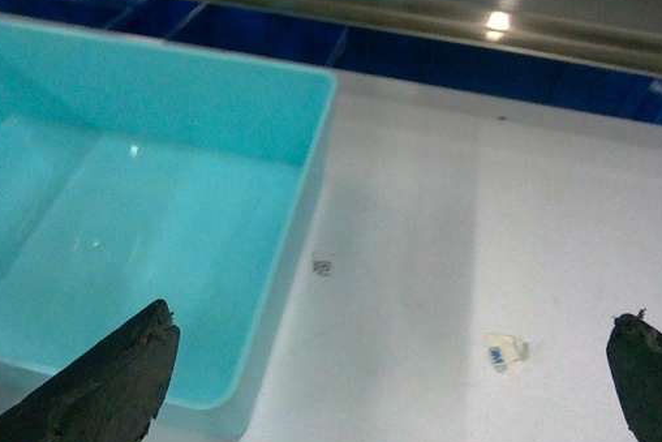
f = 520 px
(1) Measure the width of the small tape scrap from the image. Report lengths in centimeters. Just the number.
Solution: 2.7
